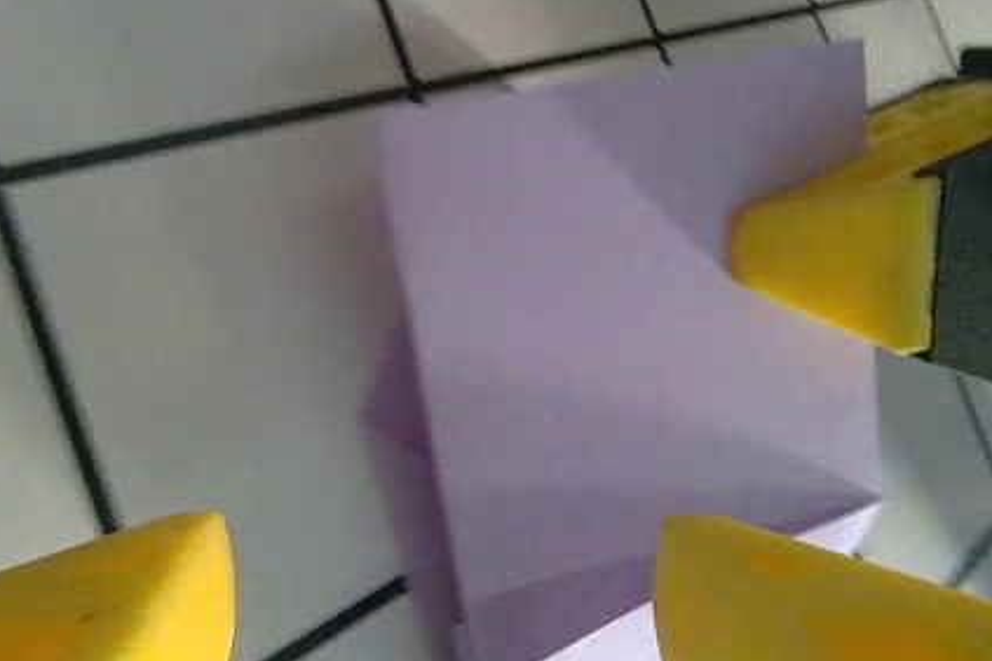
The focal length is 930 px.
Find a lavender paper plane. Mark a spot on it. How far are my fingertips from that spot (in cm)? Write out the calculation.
Where the fingertips would meet: at (441, 558), depth ≈ 9.4 cm
Lavender paper plane: at (585, 385), depth ≈ 18.3 cm
Ahead = object depth − fingertip depth = 18.3 − 9.4 = 8.9 cm
Right of the fingertips ≈ 3.0 cm
Down from the fingertips ≈ -0.2 cm
Distance = √(ahead² + right² + down²) = √(8.9² + 3.0² + (-0.2)²) = 9.4 cm
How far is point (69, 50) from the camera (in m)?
0.177
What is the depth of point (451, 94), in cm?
23.1
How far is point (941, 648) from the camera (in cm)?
6.9
